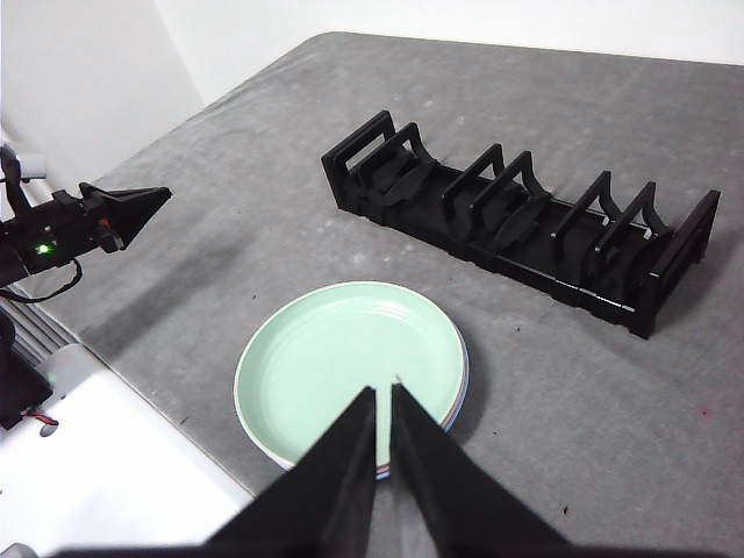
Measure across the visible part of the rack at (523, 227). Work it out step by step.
Actual size ≈ 40.6 cm
Edges: (328, 180), (691, 267)
Size in the image = √((691 - 328)² + (267 - 180)²) = 373 px
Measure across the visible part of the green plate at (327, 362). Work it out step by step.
Actual size ≈ 21.1 cm
Edges: (238, 365), (468, 389)
Size in the image = √((468 - 238)² + (389 - 365)²) = 231 px
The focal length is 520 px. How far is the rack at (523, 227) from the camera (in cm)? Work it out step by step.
Depth = focal length · actual size / size in the image = 520 · 40.6 / 373 = 56.6 cm
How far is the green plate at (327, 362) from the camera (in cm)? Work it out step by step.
Depth = focal length · actual size / size in the image = 520 · 21.1 / 231 = 47.5 cm
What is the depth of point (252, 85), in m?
1.033
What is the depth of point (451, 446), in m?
0.091
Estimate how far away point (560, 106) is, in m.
0.733
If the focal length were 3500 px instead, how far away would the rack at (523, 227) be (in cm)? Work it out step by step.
Depth = focal length · actual size / size in the image = 3500 · 40.6 / 373 = 381.0 cm
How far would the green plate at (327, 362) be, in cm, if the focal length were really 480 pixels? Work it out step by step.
Depth = focal length · actual size / size in the image = 480 · 21.1 / 231 = 43.8 cm
